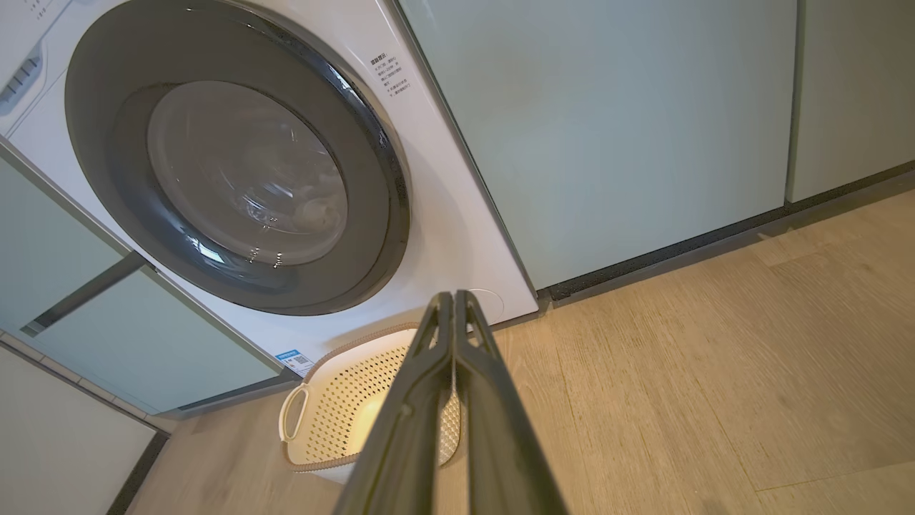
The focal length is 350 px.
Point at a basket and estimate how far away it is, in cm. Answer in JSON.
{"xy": [344, 387], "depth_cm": 73.0}
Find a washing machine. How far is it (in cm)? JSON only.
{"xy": [230, 124], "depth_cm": 47.5}
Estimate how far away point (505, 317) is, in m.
0.72
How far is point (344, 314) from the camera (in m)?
0.71
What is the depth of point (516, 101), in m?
0.45
